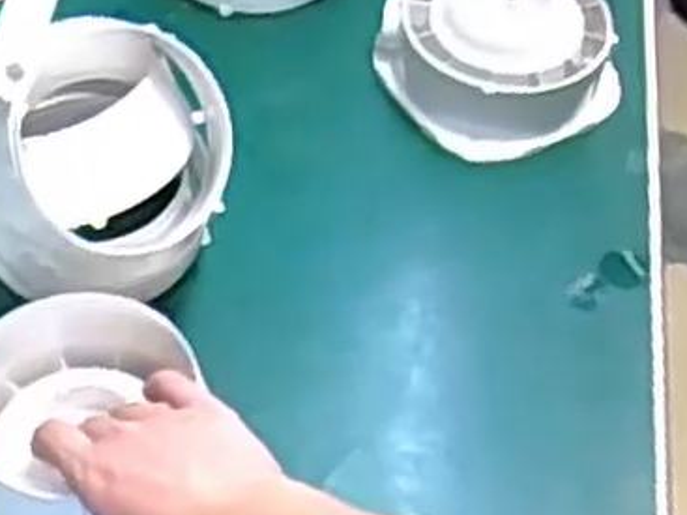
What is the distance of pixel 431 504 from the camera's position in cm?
73.7

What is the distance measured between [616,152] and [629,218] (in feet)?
0.186

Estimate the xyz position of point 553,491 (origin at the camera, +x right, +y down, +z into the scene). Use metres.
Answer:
(0.110, 0.123, 0.717)

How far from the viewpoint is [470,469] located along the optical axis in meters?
0.744

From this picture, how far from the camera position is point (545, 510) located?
2.330 feet

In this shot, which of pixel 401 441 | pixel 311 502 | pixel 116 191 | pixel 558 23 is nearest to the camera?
pixel 311 502

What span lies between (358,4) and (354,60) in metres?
0.039

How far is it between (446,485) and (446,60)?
0.259m

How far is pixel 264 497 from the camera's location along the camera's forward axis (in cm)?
48.9

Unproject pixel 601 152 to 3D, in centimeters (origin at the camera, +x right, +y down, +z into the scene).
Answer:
(15.9, -6.4, 86.1)

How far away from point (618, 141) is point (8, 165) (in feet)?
1.285

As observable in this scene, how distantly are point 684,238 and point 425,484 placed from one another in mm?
1221

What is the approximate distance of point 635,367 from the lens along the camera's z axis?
75.5cm

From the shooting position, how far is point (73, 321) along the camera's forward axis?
660 millimetres

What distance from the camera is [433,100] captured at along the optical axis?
852 mm

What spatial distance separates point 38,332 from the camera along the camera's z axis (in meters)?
0.662

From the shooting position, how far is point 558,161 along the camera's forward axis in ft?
2.821

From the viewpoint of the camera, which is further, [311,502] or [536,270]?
[536,270]

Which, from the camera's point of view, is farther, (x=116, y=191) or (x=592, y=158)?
(x=592, y=158)

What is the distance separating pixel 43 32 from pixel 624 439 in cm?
45.8

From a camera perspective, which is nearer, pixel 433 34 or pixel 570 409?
pixel 570 409

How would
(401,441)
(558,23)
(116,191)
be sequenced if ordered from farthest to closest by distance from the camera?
(558,23), (401,441), (116,191)

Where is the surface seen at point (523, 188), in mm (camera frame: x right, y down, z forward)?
(110, -42, 852)
